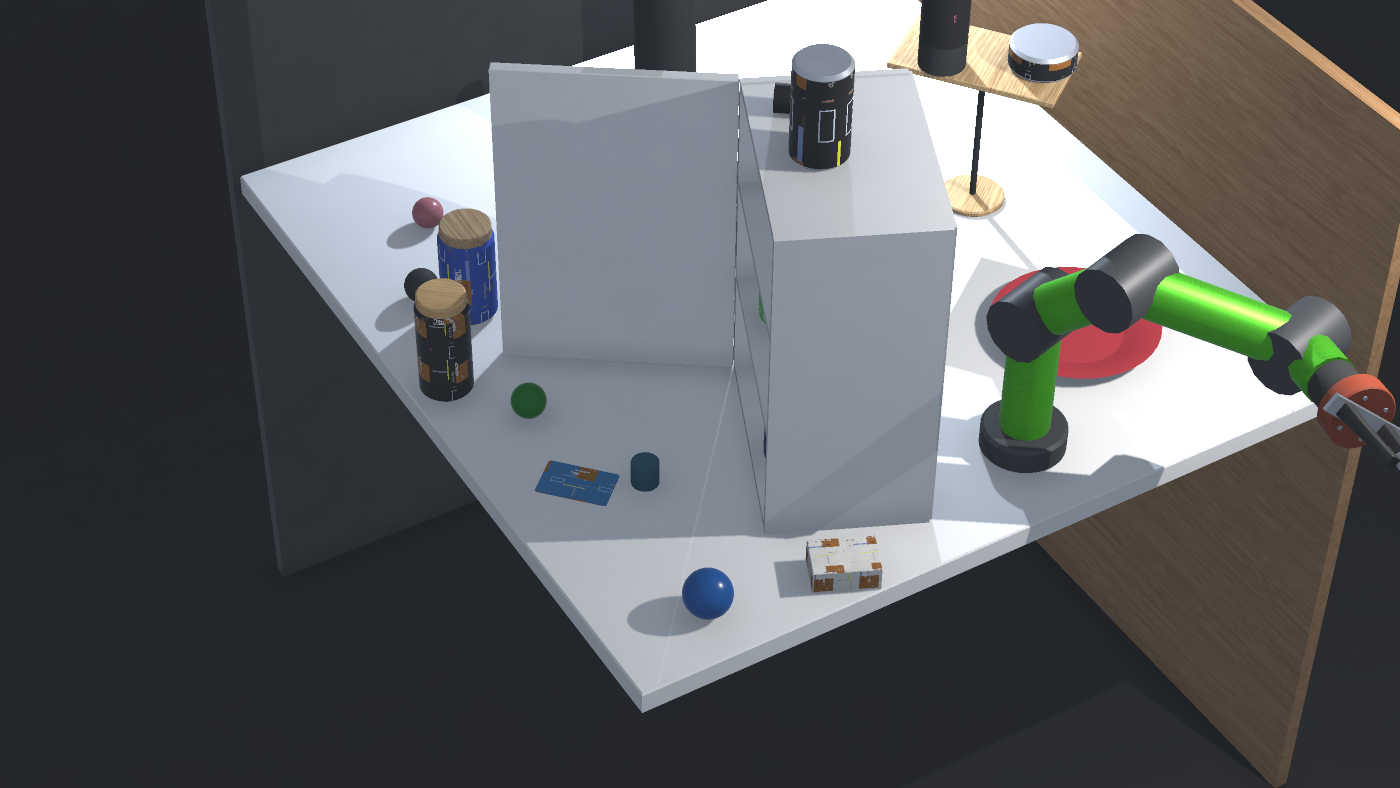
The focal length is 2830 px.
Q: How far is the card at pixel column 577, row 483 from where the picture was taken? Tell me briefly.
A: 3.24 m from the camera.
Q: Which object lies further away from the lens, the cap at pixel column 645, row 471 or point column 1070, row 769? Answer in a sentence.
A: That would be point column 1070, row 769.
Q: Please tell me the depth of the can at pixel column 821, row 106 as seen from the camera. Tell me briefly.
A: Looks like 2.93 m.
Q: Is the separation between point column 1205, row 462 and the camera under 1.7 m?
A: no
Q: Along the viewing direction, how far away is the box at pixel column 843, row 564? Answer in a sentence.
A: I'd say 3.11 m.
